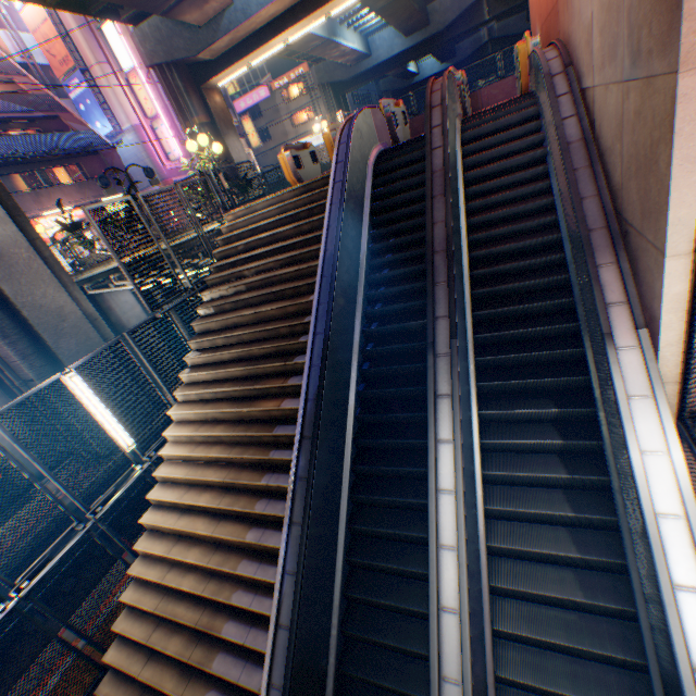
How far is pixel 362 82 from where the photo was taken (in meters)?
34.8

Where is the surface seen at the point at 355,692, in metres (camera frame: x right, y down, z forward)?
(0.09, 4.55, 4.60)

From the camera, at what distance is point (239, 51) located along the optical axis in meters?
17.5

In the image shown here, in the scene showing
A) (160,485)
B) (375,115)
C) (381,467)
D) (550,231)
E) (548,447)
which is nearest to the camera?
(548,447)

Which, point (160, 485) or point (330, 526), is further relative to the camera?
point (160, 485)

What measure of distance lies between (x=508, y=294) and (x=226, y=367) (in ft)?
18.5

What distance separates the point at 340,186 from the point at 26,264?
1126 centimetres

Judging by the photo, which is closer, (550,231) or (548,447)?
(548,447)

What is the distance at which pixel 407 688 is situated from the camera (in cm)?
427

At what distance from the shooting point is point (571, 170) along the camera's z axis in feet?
16.0

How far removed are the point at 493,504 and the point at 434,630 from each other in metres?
1.69

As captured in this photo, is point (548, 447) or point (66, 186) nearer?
point (548, 447)

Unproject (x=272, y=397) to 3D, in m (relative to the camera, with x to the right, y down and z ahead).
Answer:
(-1.44, 0.94, 6.63)

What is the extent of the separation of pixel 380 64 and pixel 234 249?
113ft

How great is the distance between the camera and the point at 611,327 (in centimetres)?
393

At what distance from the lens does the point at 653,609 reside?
321cm

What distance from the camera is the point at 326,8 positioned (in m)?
15.6

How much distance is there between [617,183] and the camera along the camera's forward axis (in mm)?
4445

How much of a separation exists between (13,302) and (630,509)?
1569 cm

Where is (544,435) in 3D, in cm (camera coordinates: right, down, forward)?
(261, 116, 462)

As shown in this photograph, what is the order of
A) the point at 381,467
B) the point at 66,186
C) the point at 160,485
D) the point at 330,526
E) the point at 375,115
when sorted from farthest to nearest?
the point at 66,186
the point at 375,115
the point at 160,485
the point at 381,467
the point at 330,526

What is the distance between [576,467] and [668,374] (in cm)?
146

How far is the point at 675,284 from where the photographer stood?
3416mm
